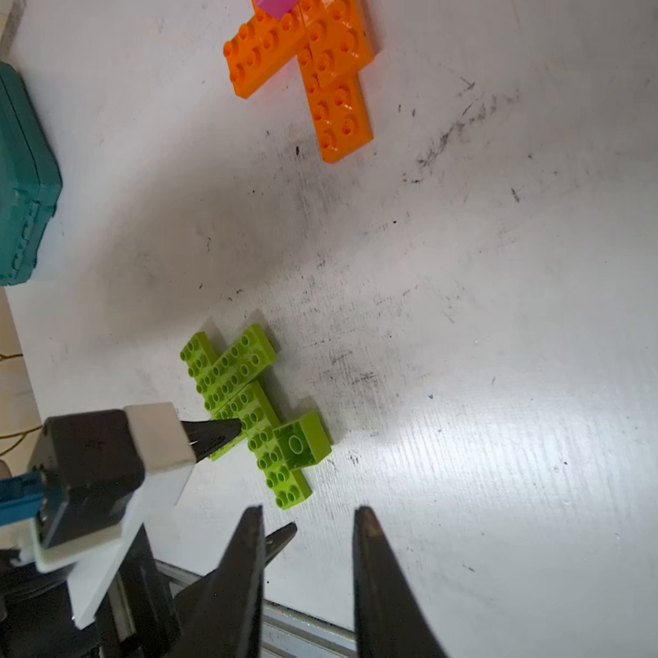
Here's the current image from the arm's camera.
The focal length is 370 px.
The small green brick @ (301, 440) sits 18 centimetres from the gripper's fingertips.
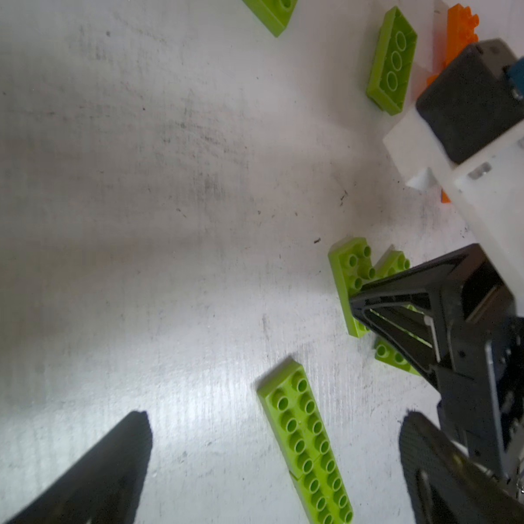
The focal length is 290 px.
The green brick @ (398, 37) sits 27 centimetres from the gripper's fingertips.
